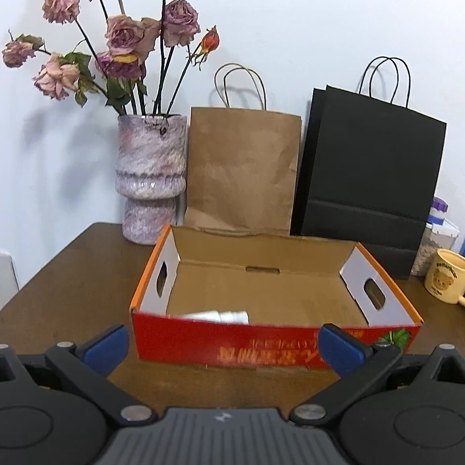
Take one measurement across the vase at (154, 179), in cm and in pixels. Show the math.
True size ≈ 12.6 cm
Edge pixels: (116, 178), (185, 180)
Apparent size = √((185 − 116)² + (180 − 178)²) = 69 px
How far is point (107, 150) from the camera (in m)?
0.591
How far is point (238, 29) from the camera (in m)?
0.458
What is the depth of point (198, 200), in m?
0.569
